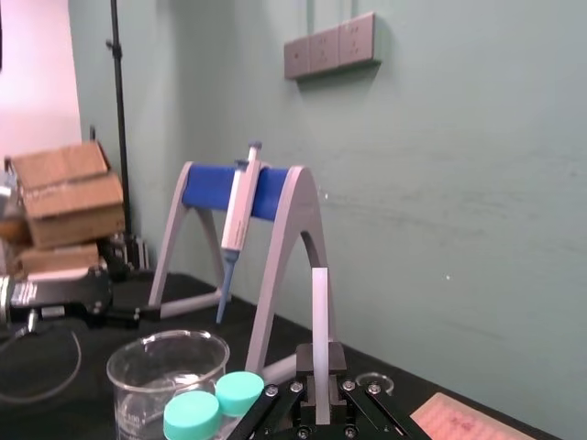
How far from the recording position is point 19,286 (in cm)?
39.1

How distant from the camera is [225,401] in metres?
0.236

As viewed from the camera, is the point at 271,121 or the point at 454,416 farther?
the point at 271,121

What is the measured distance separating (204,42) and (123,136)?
1.357ft

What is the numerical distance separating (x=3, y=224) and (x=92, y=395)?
182.8cm

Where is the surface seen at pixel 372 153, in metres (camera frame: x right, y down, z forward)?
(0.165, -0.158, 0.789)

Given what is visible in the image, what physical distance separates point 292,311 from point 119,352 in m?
0.757

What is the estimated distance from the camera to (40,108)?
84.59 inches

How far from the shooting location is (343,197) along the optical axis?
0.858 metres

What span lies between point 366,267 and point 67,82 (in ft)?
7.599

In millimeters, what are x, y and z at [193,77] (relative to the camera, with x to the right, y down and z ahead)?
(-363, -523, 1265)

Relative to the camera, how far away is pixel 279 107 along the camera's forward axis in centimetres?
97.8

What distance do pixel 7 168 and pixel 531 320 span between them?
200.6 centimetres

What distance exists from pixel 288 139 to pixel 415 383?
2.266 feet

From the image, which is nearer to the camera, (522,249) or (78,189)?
(522,249)

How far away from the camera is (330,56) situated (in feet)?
2.594

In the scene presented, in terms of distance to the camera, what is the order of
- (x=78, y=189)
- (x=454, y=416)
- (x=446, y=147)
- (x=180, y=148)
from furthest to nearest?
(x=78, y=189)
(x=180, y=148)
(x=446, y=147)
(x=454, y=416)

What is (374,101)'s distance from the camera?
77.0 cm

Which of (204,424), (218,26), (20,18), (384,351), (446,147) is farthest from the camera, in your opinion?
(20,18)

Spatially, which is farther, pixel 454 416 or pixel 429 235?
pixel 429 235

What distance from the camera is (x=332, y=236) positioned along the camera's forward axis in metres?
0.898

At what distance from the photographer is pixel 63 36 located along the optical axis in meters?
2.168

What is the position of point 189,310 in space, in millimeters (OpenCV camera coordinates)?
(-200, 157, 668)
